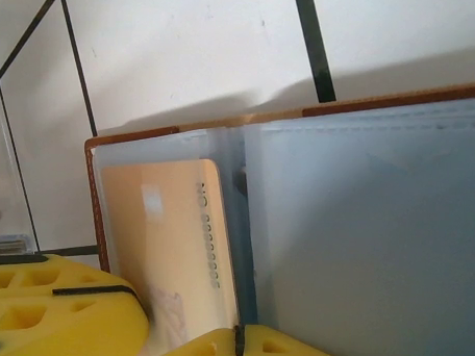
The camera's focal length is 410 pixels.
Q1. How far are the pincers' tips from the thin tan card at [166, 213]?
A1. 3.9 centimetres

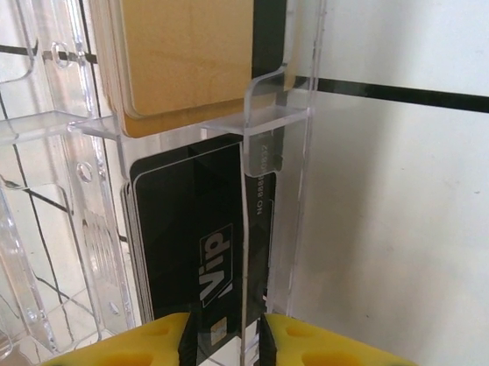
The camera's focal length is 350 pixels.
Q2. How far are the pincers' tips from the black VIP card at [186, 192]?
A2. 3.9 centimetres

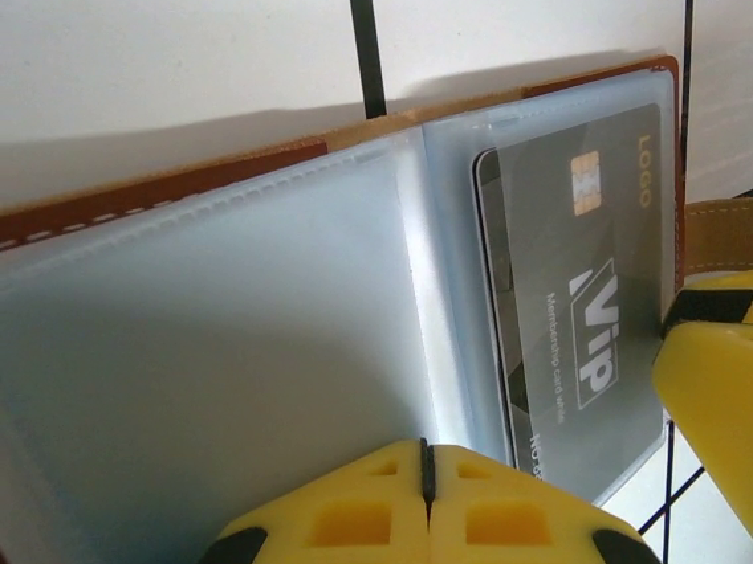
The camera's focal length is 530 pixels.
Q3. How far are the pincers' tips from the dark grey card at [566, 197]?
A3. 5.5 centimetres

